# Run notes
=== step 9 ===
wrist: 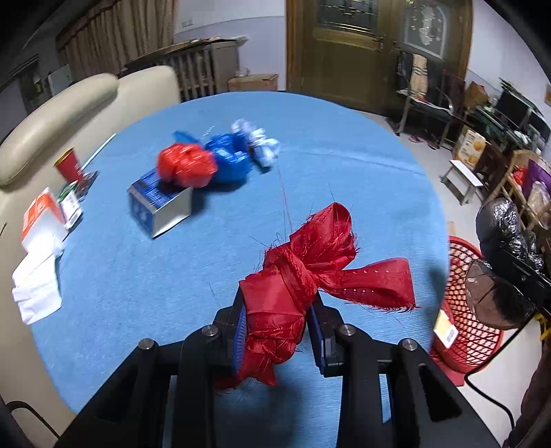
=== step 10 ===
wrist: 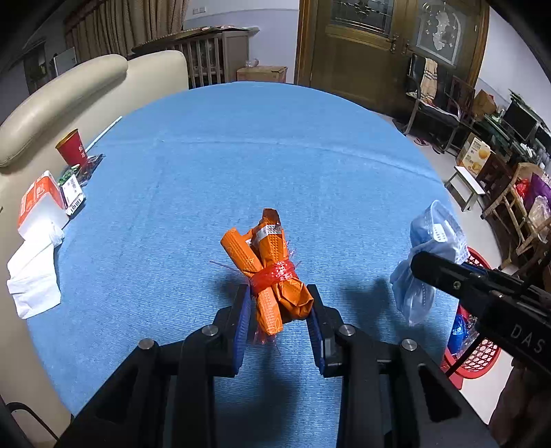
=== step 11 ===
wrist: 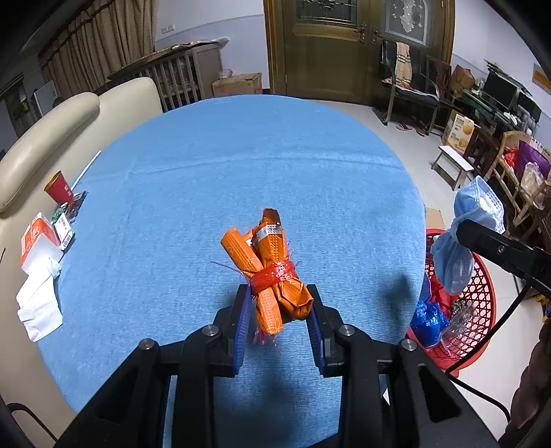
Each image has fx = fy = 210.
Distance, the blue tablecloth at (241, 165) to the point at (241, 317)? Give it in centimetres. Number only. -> 29.3
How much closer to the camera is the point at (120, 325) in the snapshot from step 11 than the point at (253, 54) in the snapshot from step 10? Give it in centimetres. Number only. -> 162.0
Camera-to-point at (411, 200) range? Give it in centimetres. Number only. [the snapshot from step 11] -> 27.6
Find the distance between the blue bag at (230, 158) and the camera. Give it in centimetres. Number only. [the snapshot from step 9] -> 24.5
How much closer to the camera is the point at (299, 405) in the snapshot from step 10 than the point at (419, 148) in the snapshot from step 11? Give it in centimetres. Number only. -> 139.7
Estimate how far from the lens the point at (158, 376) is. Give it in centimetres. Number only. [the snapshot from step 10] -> 5.5
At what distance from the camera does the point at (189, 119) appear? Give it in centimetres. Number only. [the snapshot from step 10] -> 38.9
